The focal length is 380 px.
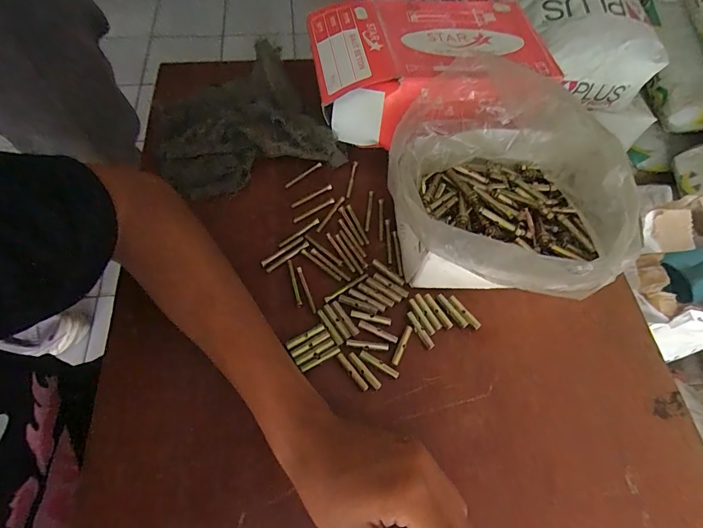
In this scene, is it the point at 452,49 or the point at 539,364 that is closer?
the point at 539,364

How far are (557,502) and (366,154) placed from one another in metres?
0.352

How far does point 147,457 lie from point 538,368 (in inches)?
14.71

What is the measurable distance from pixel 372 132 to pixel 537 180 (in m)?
0.182

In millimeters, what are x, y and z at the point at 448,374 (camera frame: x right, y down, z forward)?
(83, 94, 324)

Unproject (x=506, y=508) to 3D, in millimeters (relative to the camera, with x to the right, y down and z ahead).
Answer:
(117, 183, 287)

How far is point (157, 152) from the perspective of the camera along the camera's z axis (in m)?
0.380

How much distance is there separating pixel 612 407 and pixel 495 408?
0.331ft

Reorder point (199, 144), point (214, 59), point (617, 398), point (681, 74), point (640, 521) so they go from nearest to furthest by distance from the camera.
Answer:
point (640, 521), point (617, 398), point (199, 144), point (214, 59), point (681, 74)

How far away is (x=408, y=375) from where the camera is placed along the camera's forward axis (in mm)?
320

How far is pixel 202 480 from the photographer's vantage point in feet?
1.184

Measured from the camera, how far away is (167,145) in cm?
38.1

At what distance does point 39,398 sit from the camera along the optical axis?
0.306m

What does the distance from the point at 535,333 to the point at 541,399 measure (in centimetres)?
5.6

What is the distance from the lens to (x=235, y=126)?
395 millimetres

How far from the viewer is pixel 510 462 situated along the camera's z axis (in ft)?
0.989

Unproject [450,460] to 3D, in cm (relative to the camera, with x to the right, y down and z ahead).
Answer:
(7.7, 15.3, 29.8)

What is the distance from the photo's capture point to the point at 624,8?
2.399 feet

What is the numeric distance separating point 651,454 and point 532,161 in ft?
0.931

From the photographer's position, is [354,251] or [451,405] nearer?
[451,405]

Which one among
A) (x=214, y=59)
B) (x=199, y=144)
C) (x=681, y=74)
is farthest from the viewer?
(x=681, y=74)

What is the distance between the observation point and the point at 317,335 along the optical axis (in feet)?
1.075

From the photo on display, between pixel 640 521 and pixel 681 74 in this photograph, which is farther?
pixel 681 74
